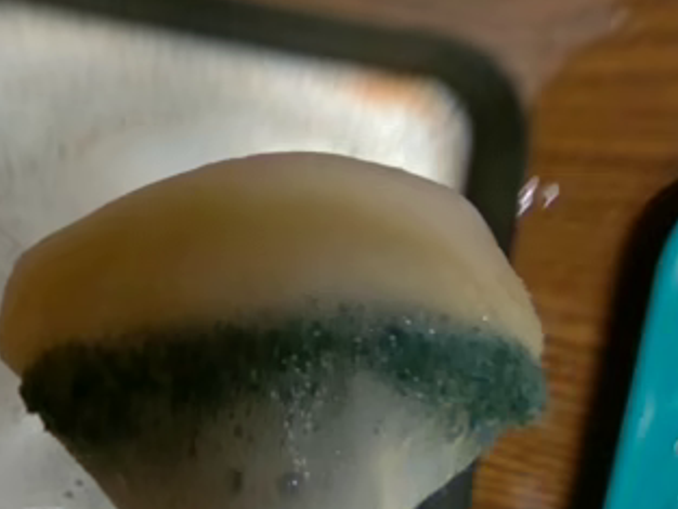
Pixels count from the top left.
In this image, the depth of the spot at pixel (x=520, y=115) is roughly 0.240 m.
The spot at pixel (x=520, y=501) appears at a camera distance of 0.243 m.
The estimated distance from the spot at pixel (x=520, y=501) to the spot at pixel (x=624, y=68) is 0.151 m.
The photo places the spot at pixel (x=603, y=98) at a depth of 0.247 m.
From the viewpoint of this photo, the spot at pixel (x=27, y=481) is 0.199 m away.
